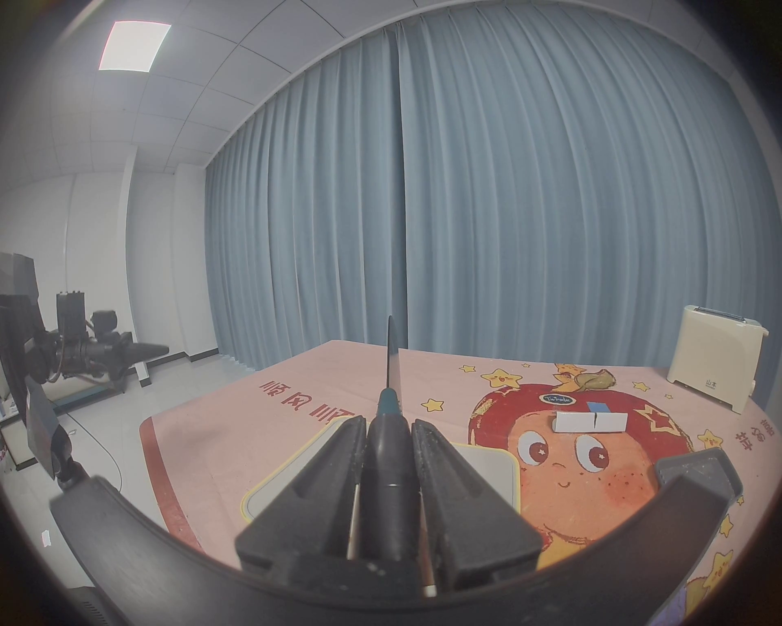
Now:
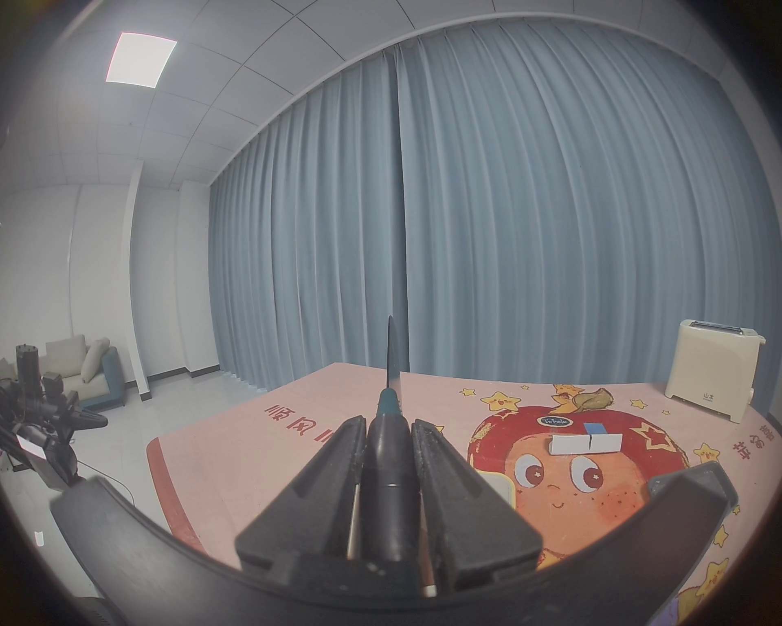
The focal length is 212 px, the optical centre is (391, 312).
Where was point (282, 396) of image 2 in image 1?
[278, 373]
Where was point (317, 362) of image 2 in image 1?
[315, 341]
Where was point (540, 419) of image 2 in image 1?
[542, 397]
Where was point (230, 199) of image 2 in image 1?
[226, 180]
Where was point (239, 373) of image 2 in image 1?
[238, 355]
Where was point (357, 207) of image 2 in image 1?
[356, 184]
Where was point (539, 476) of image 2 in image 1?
[543, 453]
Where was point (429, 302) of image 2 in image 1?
[429, 281]
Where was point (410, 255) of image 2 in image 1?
[410, 233]
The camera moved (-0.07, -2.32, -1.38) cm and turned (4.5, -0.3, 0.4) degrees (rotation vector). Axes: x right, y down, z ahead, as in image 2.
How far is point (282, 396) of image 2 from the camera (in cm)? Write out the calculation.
Match in image 1: (278, 373)
Lens distortion: too large to triangulate
Depth by eye ≈ 46.6 cm
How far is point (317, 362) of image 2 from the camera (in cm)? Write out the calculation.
Match in image 1: (315, 341)
Lens distortion: small
With the camera's turn undone = (315, 341) rotated by (-4.5, 0.3, -0.4) degrees = (315, 359)
Parallax in y = 359 − 362 = -3 px, too small to triangulate
Depth by eye ≈ 151.5 cm
